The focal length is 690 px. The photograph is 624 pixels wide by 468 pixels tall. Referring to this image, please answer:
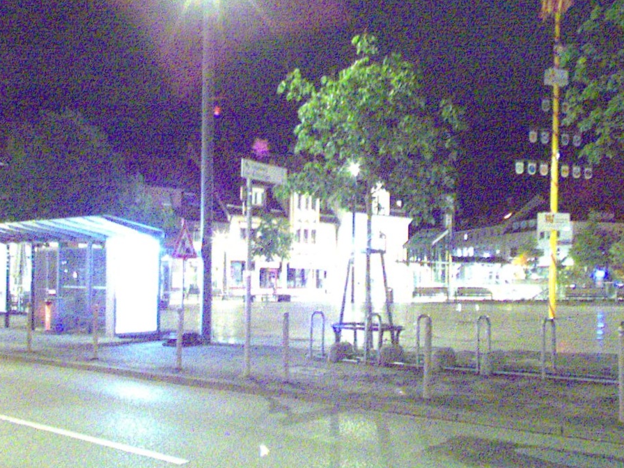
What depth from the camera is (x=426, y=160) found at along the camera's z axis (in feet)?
38.7

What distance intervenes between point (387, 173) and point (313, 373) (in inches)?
150

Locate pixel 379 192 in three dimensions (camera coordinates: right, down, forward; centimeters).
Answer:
(115, -69, 1249)

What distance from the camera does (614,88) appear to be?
9.27 m

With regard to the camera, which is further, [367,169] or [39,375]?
[367,169]

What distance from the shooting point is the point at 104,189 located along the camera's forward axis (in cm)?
3181

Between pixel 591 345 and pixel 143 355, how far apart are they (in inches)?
349

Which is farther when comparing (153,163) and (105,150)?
(153,163)

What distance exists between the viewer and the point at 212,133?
14.1 m

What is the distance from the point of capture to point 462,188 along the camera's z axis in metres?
13.5

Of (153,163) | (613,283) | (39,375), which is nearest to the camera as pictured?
(39,375)

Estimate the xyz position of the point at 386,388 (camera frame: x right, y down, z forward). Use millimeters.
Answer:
(920, 1910, 8904)

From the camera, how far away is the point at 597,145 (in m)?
9.90

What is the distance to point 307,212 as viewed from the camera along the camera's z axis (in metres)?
58.6

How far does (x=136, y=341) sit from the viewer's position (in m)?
14.7

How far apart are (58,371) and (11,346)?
4.05 metres

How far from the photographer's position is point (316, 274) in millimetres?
63587

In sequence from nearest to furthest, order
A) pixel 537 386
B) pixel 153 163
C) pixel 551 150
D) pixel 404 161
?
pixel 537 386 → pixel 404 161 → pixel 551 150 → pixel 153 163

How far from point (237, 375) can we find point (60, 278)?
9.13 m

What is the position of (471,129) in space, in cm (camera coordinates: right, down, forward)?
(265, -172, 1239)

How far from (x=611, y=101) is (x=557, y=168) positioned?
50.7ft

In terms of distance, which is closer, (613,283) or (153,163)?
(613,283)

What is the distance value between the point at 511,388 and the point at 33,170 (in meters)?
26.7
